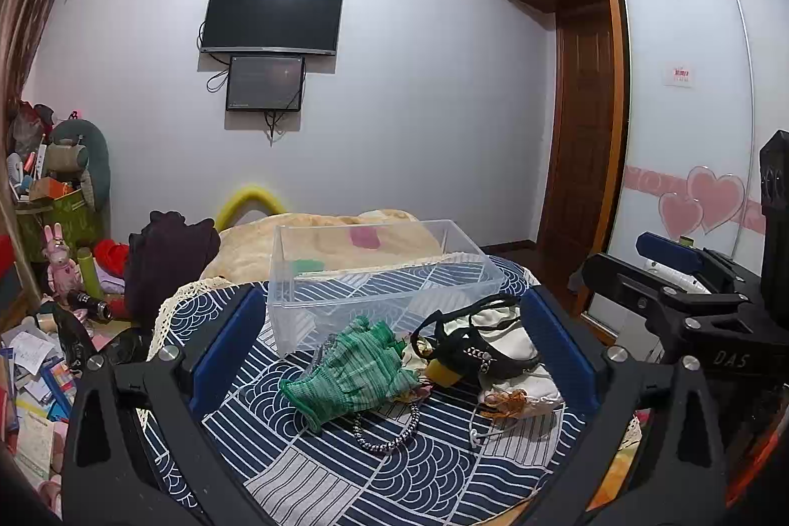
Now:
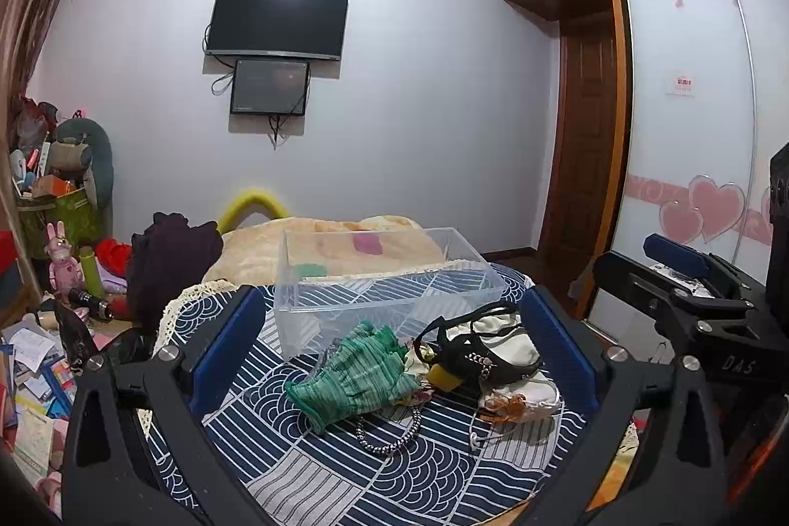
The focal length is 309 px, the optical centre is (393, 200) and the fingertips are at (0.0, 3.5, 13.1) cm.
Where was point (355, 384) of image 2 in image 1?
[351, 381]
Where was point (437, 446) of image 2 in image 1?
[436, 443]
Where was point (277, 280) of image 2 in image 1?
[271, 275]
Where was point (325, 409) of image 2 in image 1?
[321, 406]
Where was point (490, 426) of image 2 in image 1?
[490, 422]
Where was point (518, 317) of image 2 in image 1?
[517, 310]
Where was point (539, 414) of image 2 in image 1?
[541, 409]
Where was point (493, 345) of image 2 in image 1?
[493, 339]
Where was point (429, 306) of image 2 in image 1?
[426, 300]
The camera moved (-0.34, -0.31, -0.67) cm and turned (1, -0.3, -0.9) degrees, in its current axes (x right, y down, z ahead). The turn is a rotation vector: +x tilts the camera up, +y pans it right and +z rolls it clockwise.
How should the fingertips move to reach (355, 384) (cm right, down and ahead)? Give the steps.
Match in image 1: (351, 381)
Lens distortion: too large to triangulate
Estimated depth: about 21.9 cm
Right of the camera: about -3.1 cm
Down from the camera: about 15.1 cm
Offset = (right, down, depth) - fingertips = (-3.1, 15.1, 21.9) - (0.0, 3.5, 13.1) = (-3.1, 11.6, 8.8) cm
Between the fingers? no
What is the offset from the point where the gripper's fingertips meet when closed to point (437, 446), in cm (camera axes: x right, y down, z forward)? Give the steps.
Match in image 1: (436, 443)
Lens distortion: too large to triangulate
Estimated depth: about 20.3 cm
Right of the camera: about 3.8 cm
Down from the camera: about 21.4 cm
Offset = (right, down, depth) - fingertips = (3.8, 21.4, 20.3) - (0.0, 3.5, 13.1) = (3.8, 17.9, 7.2) cm
Between the fingers? no
